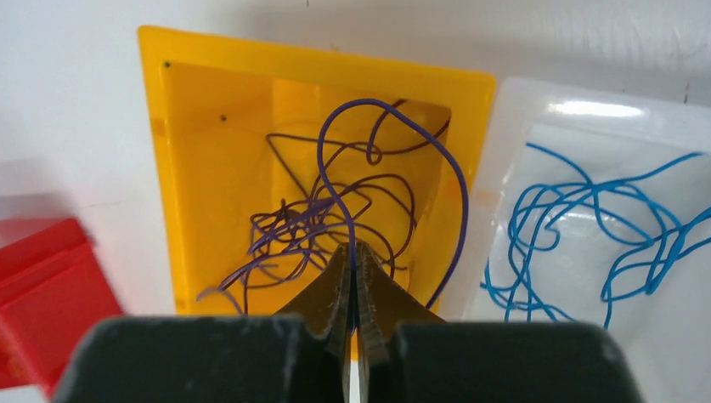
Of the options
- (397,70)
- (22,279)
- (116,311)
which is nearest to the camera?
(397,70)

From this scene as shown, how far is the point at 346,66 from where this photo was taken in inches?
4.19

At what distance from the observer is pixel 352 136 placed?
192mm

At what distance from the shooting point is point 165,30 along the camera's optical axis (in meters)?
0.119

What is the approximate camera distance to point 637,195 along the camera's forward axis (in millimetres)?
163

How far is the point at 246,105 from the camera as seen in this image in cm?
17.5

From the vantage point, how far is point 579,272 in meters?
0.186

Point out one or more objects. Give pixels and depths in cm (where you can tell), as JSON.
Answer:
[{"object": "yellow bin", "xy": [209, 167], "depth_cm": 16.3}, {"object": "clear bin", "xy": [583, 108]}, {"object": "dark purple cable", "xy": [363, 101]}]

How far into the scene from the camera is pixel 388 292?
0.300ft

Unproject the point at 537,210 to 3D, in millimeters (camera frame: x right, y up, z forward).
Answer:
(89, -4, 180)

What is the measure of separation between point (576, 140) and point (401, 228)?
0.307 feet

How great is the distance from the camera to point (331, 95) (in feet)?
0.614

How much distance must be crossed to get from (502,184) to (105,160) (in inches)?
10.63

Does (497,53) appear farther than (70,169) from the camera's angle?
No

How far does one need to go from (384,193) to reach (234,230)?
0.270 feet

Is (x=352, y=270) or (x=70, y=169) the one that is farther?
(x=70, y=169)

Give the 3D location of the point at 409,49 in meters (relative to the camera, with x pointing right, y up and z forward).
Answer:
(0.025, 0.072, 0.172)

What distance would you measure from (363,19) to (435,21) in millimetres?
34
